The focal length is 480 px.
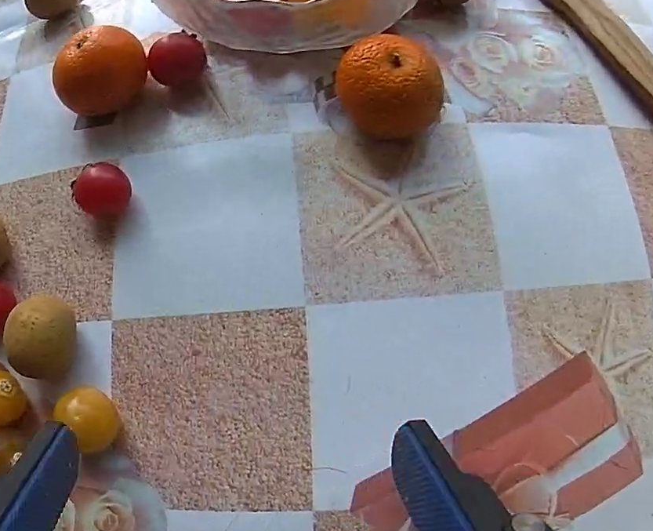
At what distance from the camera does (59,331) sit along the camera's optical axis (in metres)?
0.133

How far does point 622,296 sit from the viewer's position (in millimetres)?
151

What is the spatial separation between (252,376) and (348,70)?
0.103m

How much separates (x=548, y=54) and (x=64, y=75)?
0.197 metres

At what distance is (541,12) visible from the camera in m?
0.189

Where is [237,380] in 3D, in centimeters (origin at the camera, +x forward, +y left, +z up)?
(14.6, 2.7, -3.6)

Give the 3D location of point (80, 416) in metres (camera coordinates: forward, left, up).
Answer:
(0.125, 0.072, -0.045)

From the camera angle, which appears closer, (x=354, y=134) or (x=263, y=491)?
(x=263, y=491)

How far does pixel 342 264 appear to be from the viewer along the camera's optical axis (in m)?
0.156

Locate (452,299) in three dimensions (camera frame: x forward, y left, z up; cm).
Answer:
(15.2, -4.1, -1.0)

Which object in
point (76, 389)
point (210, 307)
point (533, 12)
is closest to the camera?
point (76, 389)

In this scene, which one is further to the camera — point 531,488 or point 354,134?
point 354,134

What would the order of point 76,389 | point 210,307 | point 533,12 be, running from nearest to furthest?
point 76,389 → point 210,307 → point 533,12

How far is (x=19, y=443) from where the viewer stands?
0.126 metres

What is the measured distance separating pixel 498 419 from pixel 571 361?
0.033 m

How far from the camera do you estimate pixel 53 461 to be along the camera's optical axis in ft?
0.280

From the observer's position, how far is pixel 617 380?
0.143 meters

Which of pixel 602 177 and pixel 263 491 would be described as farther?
pixel 602 177

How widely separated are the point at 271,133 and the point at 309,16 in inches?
1.83

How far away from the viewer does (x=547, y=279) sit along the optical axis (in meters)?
0.154

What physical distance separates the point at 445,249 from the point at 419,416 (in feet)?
0.177

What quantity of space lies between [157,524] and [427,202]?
0.456ft

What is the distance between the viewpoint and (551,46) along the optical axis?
0.182 meters
